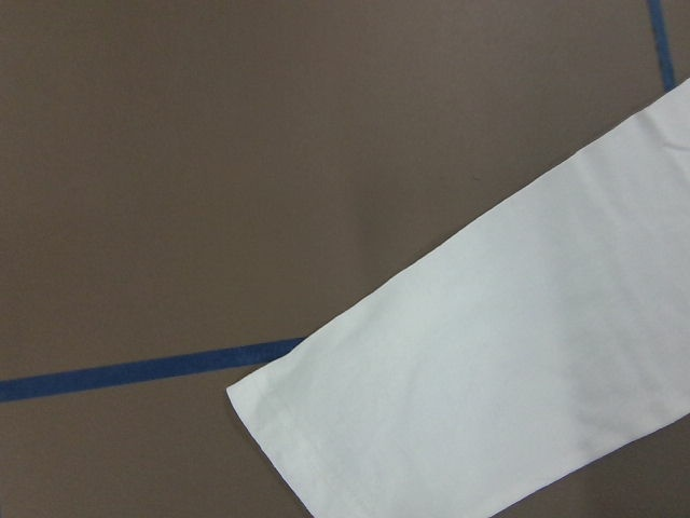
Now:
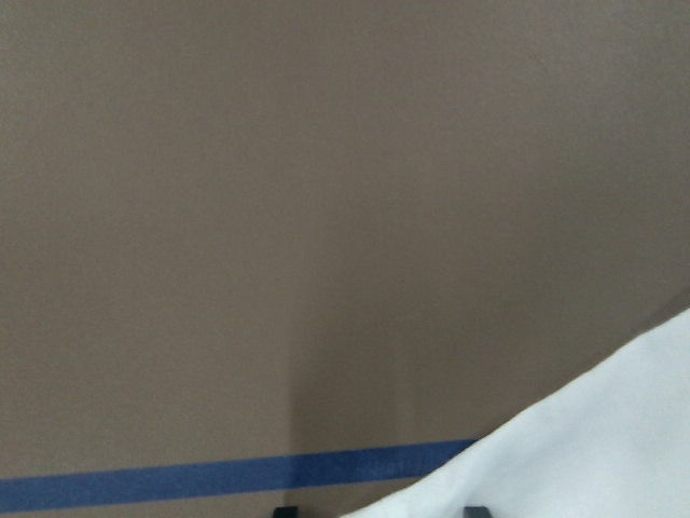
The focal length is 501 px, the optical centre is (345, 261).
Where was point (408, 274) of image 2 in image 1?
[263, 244]
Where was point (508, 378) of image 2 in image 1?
[324, 301]
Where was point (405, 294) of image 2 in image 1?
[263, 255]
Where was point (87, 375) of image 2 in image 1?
[68, 312]
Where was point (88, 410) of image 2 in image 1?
[70, 333]
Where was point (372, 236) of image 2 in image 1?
[241, 223]
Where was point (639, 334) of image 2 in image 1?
[398, 272]
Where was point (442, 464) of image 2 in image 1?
[288, 352]
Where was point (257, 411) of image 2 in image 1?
[176, 328]
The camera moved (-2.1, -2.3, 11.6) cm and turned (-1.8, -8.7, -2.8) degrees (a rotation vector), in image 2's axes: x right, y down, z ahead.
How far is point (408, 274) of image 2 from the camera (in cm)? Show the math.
Match in image 1: (263, 244)
Lens distortion: small
Without the rotation = (263, 244) rotated by (1.8, 8.7, 2.8) degrees = (341, 226)
Shift in x = 341 - 408 = -67 px
Pixels from centre = 341 - 345 = -4 px
Depth = (focal length * move right - pixels from centre * move ahead) / shift = (501 * (-2.1) - (-4) * 11.6) / (-67) = (-1052.1 - (-46.4)) / (-67) = -1005.7 / (-67) = 15.0 cm
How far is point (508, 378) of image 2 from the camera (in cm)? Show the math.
Match in image 1: (324, 301)
Lens distortion: small
Without the rotation = (324, 301) rotated by (1.8, 8.7, 2.8) degrees = (399, 286)
Shift in x = 399 - 508 = -109 px
Pixels from centre = 399 - 345 = 54 px
Depth = (focal length * move right - pixels from centre * move ahead) / shift = (501 * (-2.1) - 54 * 11.6) / (-109) = (-1052.1 - 626.4) / (-109) = -1678.5 / (-109) = 15.4 cm
